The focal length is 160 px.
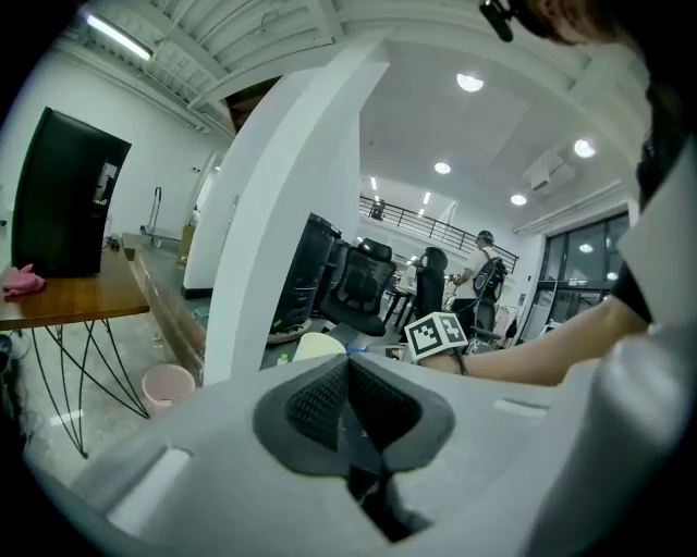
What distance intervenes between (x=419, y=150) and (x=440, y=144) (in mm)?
811

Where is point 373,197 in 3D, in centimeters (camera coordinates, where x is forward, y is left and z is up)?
(697.6, -112.6, 353.0)

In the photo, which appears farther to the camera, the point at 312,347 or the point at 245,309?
the point at 245,309

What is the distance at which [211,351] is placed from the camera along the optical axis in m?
0.65

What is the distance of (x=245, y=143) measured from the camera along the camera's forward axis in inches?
41.15

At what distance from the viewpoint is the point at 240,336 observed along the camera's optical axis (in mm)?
619

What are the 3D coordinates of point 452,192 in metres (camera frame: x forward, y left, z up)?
(5.907, -4.466, 3.577)

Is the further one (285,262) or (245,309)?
(285,262)

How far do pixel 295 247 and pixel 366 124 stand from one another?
6.67m

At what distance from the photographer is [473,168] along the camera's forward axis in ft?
14.70

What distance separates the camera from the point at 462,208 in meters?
6.08

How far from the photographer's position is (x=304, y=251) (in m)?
1.14

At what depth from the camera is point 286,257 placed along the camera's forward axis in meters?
0.74

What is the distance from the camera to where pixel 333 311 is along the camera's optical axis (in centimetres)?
110.4

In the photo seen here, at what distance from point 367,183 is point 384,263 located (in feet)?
21.75

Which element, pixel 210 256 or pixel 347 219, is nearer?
pixel 210 256

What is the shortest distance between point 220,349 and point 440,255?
137.7cm

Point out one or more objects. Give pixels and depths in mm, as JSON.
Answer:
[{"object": "mug", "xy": [319, 346], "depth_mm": 272}]
